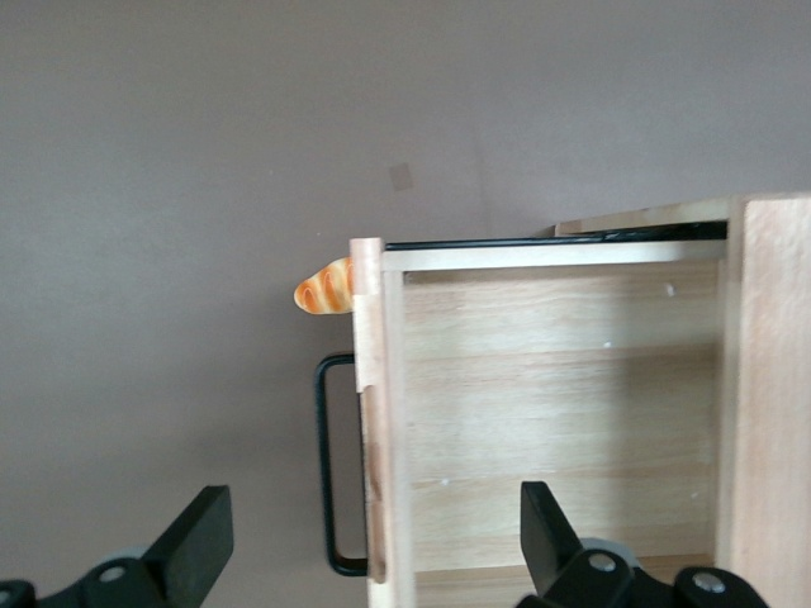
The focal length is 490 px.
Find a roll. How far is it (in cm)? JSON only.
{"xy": [327, 285], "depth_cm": 55.9}
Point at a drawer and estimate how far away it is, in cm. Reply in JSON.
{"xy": [559, 379], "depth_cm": 40.4}
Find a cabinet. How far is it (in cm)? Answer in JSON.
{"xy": [768, 379], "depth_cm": 28.5}
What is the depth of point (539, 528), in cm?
12.4
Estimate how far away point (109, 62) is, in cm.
55.4
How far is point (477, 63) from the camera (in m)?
0.571
